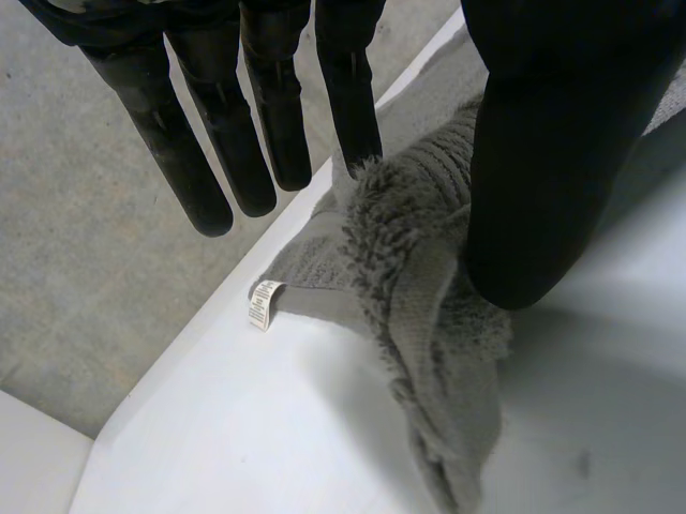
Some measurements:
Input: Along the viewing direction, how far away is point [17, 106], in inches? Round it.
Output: 21 in
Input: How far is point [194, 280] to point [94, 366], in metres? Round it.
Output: 0.18 m
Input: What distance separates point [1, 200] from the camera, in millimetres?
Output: 534 mm
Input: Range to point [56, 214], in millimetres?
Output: 557 mm
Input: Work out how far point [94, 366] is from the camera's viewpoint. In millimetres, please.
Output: 591 mm
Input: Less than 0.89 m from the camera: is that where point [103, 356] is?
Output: yes
